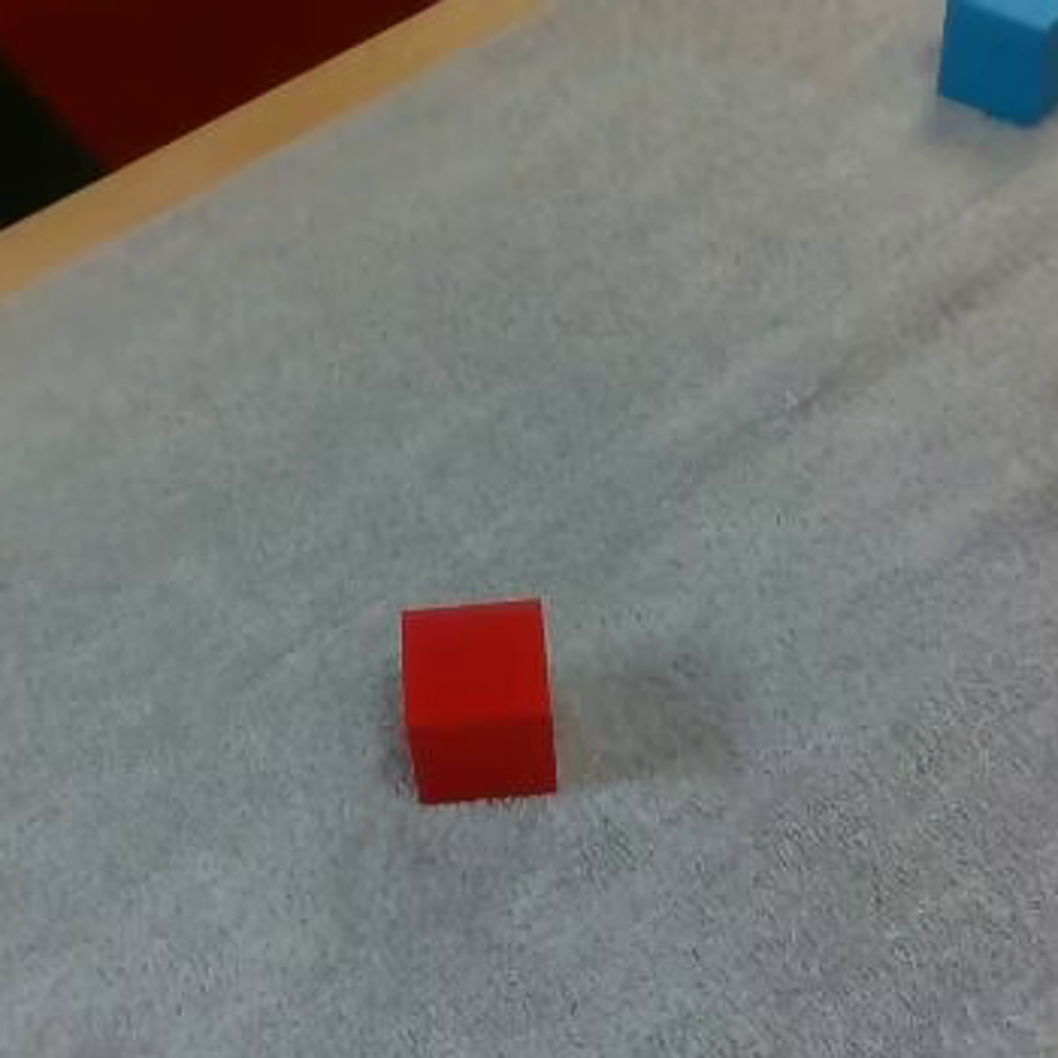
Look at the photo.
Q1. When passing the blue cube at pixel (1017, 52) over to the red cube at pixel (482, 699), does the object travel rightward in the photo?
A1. No.

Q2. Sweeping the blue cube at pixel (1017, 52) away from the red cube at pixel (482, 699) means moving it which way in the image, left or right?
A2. Right.

